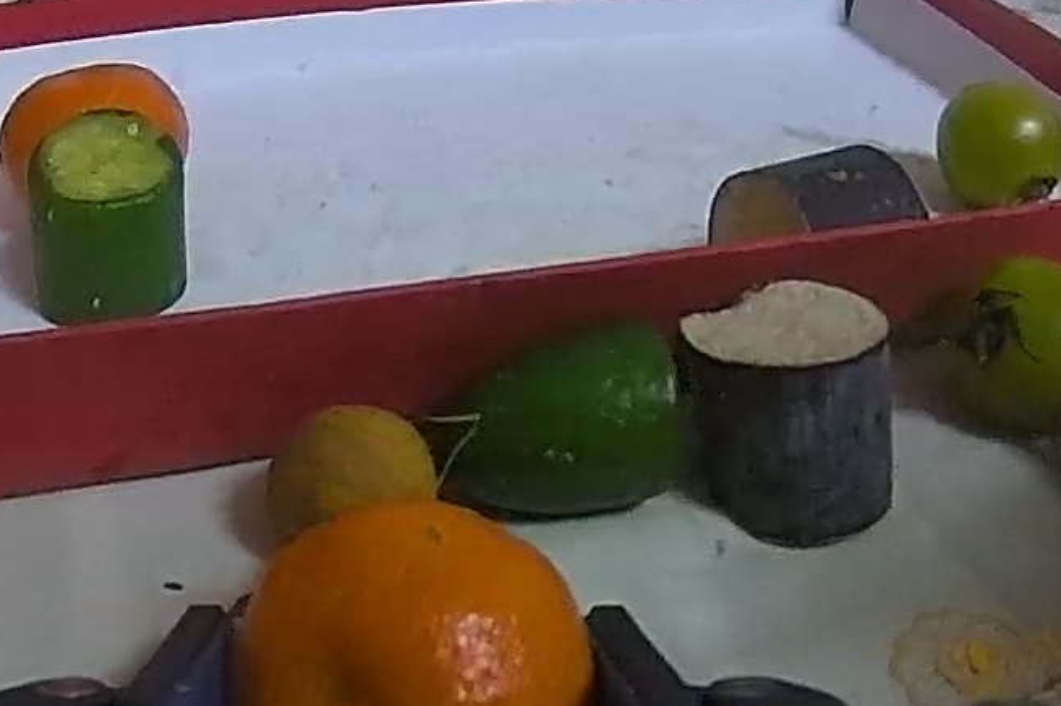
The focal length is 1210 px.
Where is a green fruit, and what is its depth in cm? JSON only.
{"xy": [575, 423], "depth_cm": 18.8}
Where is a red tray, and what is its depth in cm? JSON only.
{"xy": [540, 117], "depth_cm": 33.4}
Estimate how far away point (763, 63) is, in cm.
37.6
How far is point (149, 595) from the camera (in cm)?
18.3
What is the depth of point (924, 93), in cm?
35.9
